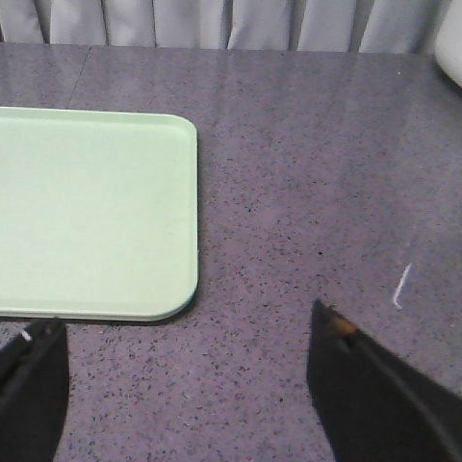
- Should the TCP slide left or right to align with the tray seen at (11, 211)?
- Left.
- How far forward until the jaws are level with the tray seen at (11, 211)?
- 10.4 inches.
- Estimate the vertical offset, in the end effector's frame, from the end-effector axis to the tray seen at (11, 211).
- Down by 2.3 inches.
